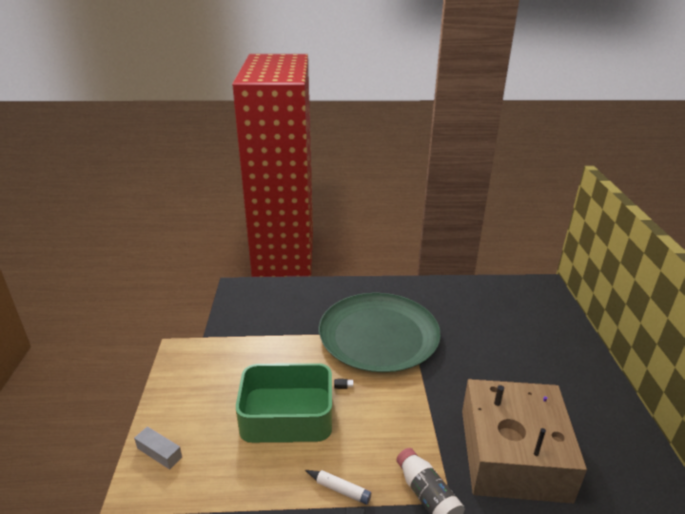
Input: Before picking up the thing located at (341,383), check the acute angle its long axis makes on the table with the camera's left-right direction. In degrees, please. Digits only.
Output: 0
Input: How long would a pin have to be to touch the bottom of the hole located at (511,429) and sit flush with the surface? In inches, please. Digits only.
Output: 0.8
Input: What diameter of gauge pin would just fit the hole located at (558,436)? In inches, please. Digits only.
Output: 0.7
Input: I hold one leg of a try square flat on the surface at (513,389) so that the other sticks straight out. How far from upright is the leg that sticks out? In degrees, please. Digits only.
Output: 0
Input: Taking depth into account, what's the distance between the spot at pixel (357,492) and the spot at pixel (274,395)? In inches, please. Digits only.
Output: 9.3
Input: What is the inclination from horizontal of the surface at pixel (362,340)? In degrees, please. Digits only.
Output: 0
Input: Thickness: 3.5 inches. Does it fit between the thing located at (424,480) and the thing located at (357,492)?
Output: nope
